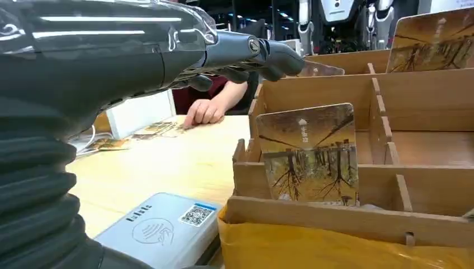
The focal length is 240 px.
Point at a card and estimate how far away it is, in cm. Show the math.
Pixel: (307, 137)
Opposite edges: (265, 165), (355, 153)
Size in pixels = sqrt((355 - 265)**2 + (165 - 153)**2) = 91 px
Real size ~ 5.1 cm
Depth = focal length * real size / size in pixels = 240 * 5.1 / 91 = 13.5 cm
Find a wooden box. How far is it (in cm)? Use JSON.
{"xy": [413, 106], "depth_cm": 19.7}
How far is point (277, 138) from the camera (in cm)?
14.2
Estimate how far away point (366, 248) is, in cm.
11.8
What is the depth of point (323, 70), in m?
0.232
